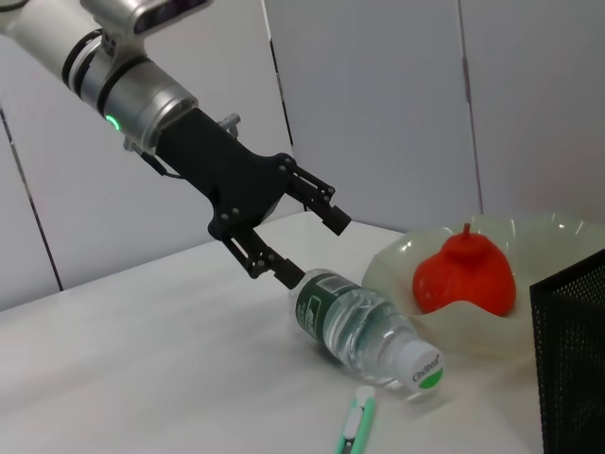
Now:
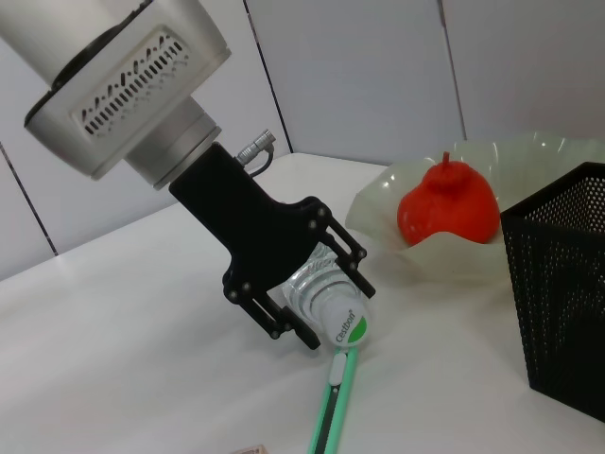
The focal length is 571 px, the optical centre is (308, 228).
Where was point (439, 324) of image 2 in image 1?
[452, 395]
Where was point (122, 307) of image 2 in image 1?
[126, 348]
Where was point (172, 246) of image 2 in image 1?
[181, 291]
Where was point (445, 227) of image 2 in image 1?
[464, 296]
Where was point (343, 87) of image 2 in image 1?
[364, 153]
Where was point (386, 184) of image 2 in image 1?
[403, 249]
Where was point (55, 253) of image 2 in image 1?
[60, 289]
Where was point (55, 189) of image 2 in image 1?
[70, 224]
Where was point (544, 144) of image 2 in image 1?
[561, 225]
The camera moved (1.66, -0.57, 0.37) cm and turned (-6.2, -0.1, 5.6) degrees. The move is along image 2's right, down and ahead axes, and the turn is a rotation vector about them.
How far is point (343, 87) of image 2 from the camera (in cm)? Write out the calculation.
In image 1: (364, 153)
Lens distortion: small
Without the rotation = (364, 153) rotated by (6.2, 0.1, -5.6) degrees = (355, 84)
Shift in x = 355 - 343 = 12 px
Pixels from centre = 355 - 308 = 47 px
Depth = (focal length · move right - pixels from centre · move ahead) / shift = (571 · 1.66 - 47 · 0.37) / 12 = (947.86 - 17.39) / 12 = 930.47 / 12 = 77.5 cm
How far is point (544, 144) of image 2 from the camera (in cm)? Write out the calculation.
In image 1: (561, 225)
Lens distortion: small
Without the rotation = (561, 225) rotated by (6.2, 0.1, -5.6) degrees = (560, 138)
Shift in x = 560 - 544 = 16 px
Pixels from centre = 560 - 308 = 252 px
Depth = (focal length · move right - pixels from centre · move ahead) / shift = (571 · 1.66 - 252 · 0.37) / 16 = (947.86 - 93.24) / 16 = 854.62 / 16 = 53.4 cm
